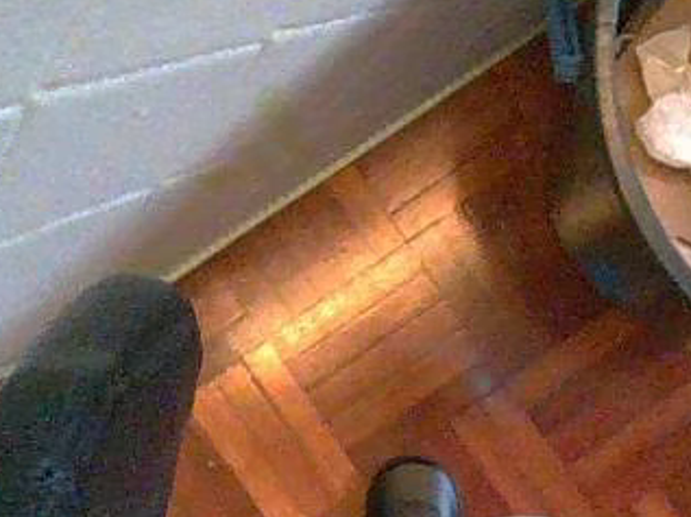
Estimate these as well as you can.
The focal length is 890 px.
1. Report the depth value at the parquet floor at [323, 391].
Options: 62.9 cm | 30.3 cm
62.9 cm
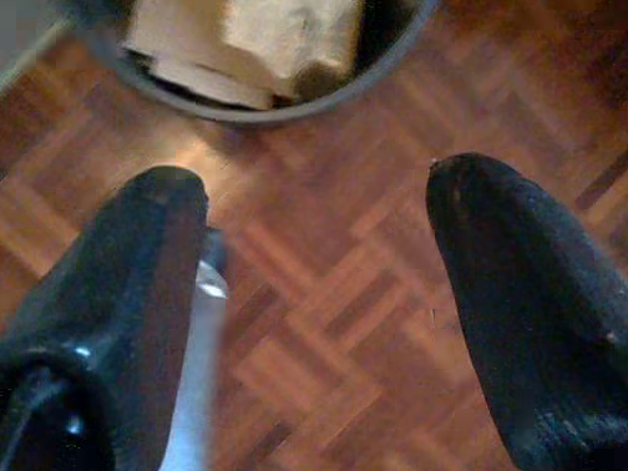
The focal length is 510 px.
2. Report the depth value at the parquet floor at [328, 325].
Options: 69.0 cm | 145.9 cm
69.0 cm
